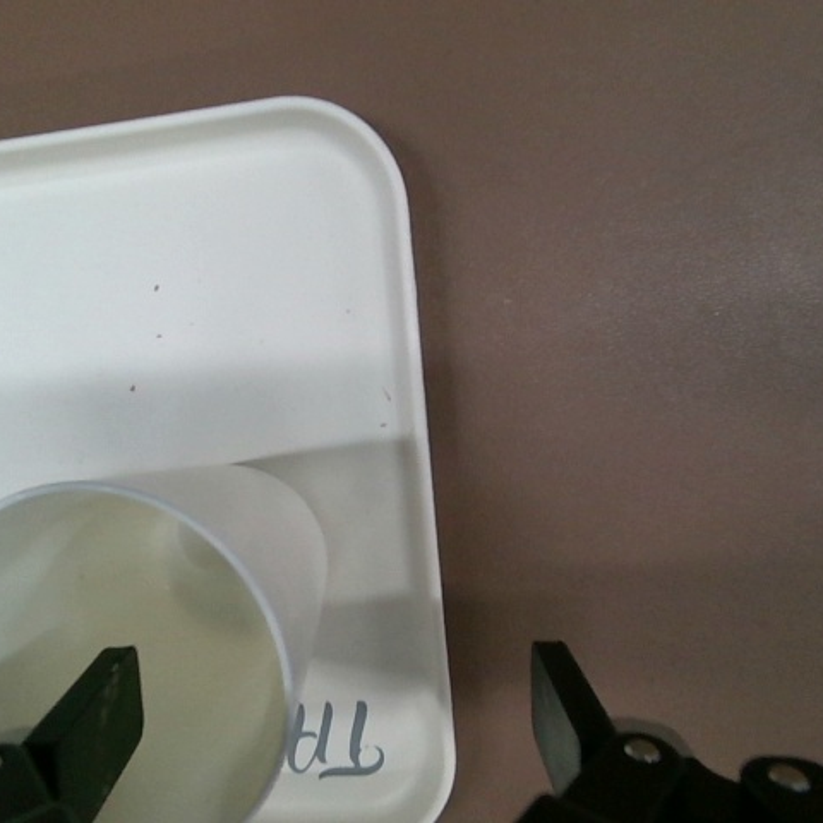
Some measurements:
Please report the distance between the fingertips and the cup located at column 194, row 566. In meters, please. 0.064 meters
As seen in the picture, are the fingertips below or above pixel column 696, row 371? Below
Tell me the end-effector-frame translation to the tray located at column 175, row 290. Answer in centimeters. 5.0 centimeters left, 9.2 centimeters up and 4.7 centimeters forward
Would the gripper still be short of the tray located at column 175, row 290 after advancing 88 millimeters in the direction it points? No
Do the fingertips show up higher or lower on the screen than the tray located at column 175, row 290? Lower
